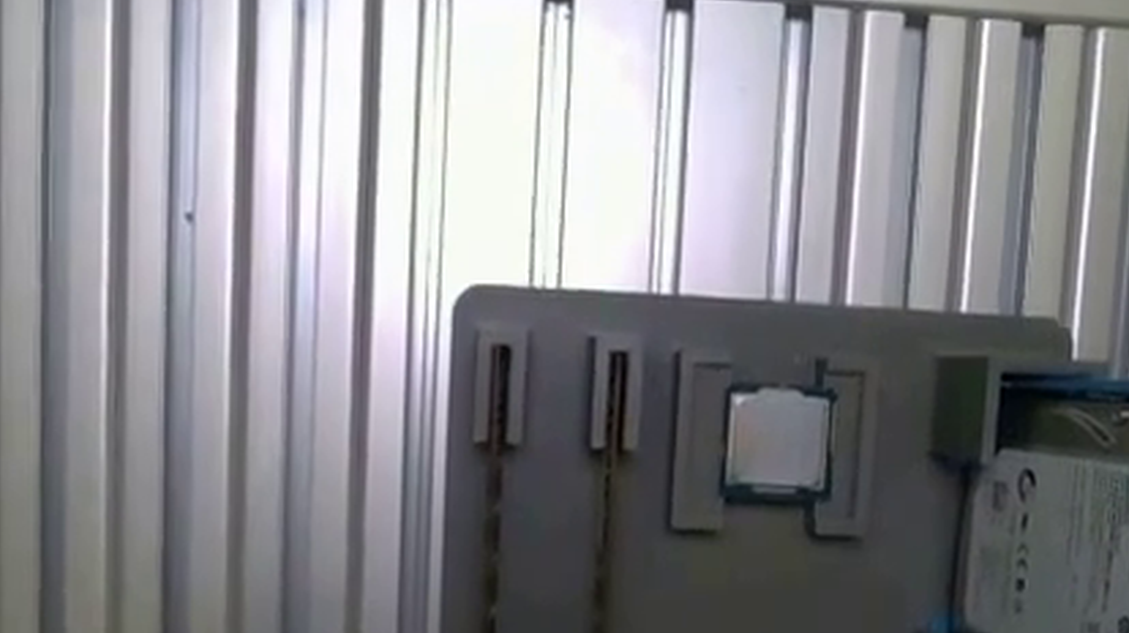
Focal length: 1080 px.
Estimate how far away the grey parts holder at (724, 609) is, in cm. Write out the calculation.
Physical size ≈ 16.7 cm
Edges: (446, 572), (947, 603)
Size in pixels = sqrt((947 - 446)^2 + (603 - 572)^2) = 502 px
Depth = focal length * physical size / size in pixels = 1080 * 16.7 / 502 = 35.9 cm
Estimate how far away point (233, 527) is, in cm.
35.4
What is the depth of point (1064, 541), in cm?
29.2
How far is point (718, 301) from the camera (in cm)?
34.9
